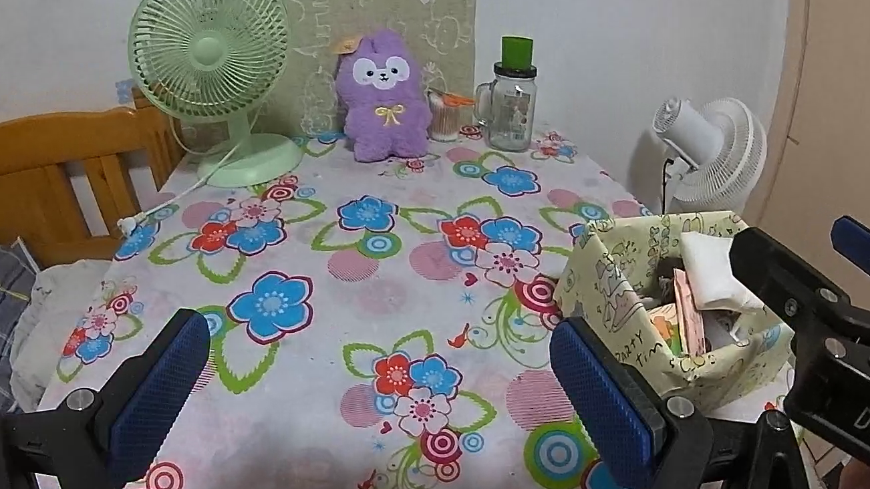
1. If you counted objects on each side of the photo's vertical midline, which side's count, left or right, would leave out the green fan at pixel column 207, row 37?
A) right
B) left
A
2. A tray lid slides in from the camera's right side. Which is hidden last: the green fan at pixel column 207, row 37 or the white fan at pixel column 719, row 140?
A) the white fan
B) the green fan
B
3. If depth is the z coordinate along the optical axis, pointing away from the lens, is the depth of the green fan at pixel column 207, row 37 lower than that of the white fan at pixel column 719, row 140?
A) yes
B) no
A
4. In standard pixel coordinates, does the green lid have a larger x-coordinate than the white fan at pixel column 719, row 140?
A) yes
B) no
B
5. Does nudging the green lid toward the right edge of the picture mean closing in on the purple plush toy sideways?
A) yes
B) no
B
